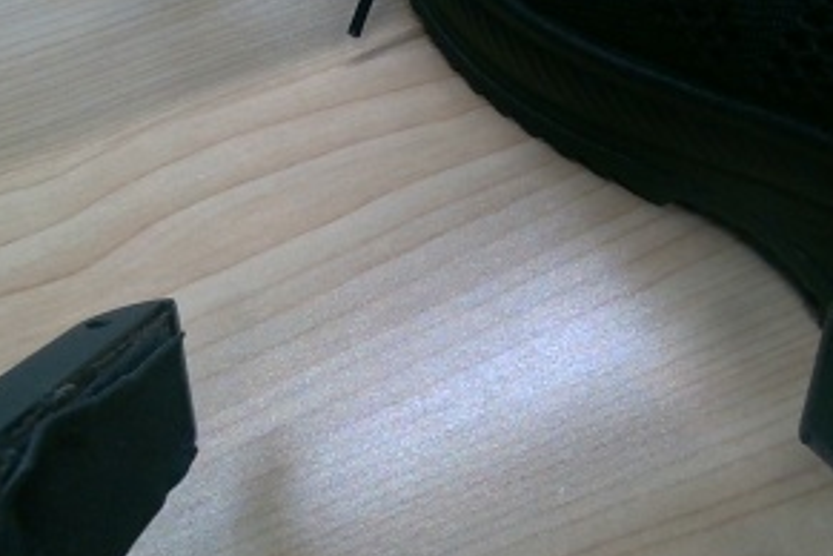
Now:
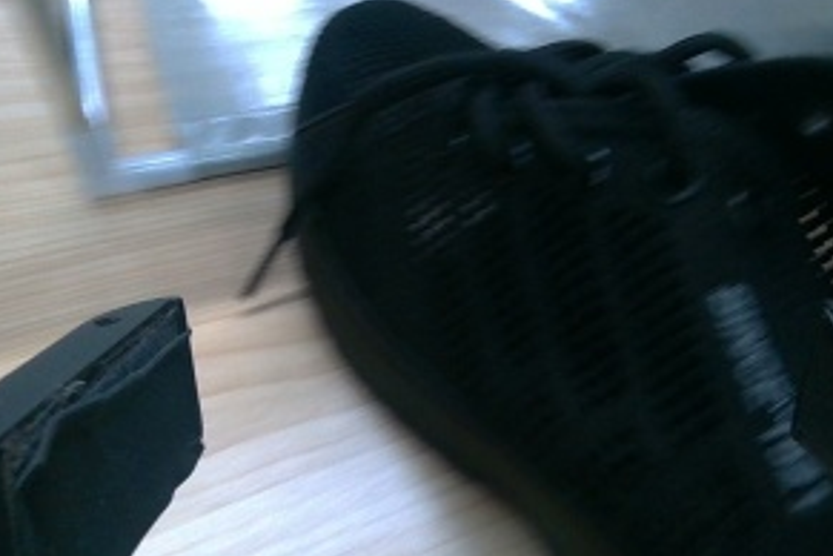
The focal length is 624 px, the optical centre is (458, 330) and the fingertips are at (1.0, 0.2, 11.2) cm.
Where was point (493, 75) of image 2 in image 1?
out of view
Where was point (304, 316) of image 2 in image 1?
[423, 57]
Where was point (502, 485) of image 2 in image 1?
[719, 204]
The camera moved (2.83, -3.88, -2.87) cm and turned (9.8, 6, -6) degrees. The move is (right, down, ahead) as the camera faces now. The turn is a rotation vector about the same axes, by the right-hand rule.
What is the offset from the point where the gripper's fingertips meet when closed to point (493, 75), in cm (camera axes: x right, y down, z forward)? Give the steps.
Match in image 1: out of view, so can't triangulate
Estimated depth ≈ 16.8 cm
Right of the camera = (x - centre x) · depth / focal length = (493 - 458) · 16.8 / 624 = 0.9 cm
Down from the camera = (y - centre y) · depth / focal length = (75 - 330) · 16.8 / 624 = -6.9 cm
From the fingertips = (right, down, depth) - fingertips = (0.9, -6.9, 16.8) - (1.0, 0.2, 11.2) = (-0.1, -7.1, 5.6) cm
Is that point where the fingertips would close? no
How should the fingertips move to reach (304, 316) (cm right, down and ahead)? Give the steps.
Match in image 1: (423, 57)
Lens distortion: small
Corrected for the turn = (423, 57) rotated by (-9.8, -6, 6) degrees = (383, 169)
Disparity in y = 169 - 316 = -147 px
Pixels from centre = 169 - 330 = -161 px
Depth = (focal length · move down - pixels from centre · move ahead) / disparity = (624 · (-3.88) - (-161) · (-2.87)) / (-147) = (-2421.12 - 462.07) / (-147) = -2883.19 / (-147) = 19.6 cm
Right of the camera = (x - centre x) · depth / focal length = (304 - 458) · 19.6 / 624 = -4.8 cm
Down from the camera = (y - centre y) · depth / focal length = (316 - 330) · 19.6 / 624 = -0.4 cm
From the fingertips = (right, down, depth) - fingertips = (-4.8, -0.4, 19.6) - (1.0, 0.2, 11.2) = (-5.8, -0.6, 8.4) cm
Is that point where the fingertips would close? no
